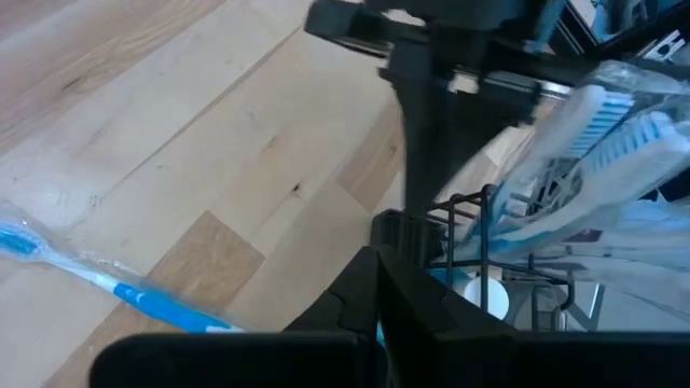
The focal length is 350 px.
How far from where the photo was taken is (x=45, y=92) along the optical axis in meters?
0.181

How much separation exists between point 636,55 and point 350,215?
409 mm

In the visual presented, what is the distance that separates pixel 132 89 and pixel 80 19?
4.7cm

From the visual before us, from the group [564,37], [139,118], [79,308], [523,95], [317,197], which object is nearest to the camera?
[523,95]

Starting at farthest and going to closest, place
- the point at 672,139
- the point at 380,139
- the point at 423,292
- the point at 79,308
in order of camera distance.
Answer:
the point at 380,139, the point at 79,308, the point at 672,139, the point at 423,292

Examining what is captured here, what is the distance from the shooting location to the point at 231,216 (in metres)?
0.214

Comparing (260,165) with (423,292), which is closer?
(423,292)

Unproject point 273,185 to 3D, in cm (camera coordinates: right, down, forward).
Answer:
(-4.9, -0.8, 23.1)

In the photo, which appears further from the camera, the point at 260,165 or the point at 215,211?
the point at 260,165

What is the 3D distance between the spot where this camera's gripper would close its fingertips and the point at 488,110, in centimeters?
8.7

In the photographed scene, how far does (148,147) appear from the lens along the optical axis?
0.200 m

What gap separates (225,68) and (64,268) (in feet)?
0.487

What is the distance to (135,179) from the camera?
19.3 centimetres

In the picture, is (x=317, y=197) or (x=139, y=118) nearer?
(x=139, y=118)

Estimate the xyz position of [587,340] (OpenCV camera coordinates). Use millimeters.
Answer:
(24, 14, 35)

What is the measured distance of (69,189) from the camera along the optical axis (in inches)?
6.98

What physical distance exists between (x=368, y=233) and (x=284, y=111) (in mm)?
107

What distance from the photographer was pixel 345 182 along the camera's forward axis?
0.849 ft

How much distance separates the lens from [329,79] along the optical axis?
0.272 metres

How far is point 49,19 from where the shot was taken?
0.189 meters

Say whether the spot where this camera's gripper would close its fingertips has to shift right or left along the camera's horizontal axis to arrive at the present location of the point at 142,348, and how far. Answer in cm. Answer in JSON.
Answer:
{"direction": "left", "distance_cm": 3.1}

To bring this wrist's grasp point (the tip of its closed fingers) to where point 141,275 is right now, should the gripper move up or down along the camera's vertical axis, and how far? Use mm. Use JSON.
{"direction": "down", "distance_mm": 22}

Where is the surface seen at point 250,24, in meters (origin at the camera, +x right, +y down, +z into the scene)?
(-0.069, -0.124, 0.249)

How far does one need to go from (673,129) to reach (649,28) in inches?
16.43

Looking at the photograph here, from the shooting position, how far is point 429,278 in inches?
3.18

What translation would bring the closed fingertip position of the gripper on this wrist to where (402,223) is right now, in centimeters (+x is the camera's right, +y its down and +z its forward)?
(2.8, -0.1, 13.0)

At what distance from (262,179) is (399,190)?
0.111 meters
